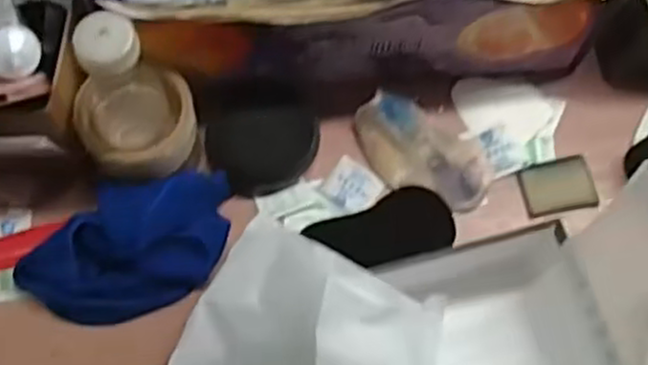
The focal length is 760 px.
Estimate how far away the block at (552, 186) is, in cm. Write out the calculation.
Edge pixels: (522, 197), (593, 179)
True span ≈ 6.0 cm
Span in the image = √((593 - 522)² + (197 - 179)²) = 73 px
Distance = focal length · true span / span in the image = 760 · 6.0 / 73 = 62.5 cm
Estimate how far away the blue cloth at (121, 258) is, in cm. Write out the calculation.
Edge pixels: (13, 270), (227, 236)
True span ≈ 17.0 cm
Span in the image = √((227 - 13)² + (270 - 236)²) = 217 px
Distance = focal length · true span / span in the image = 760 · 17.0 / 217 = 59.5 cm
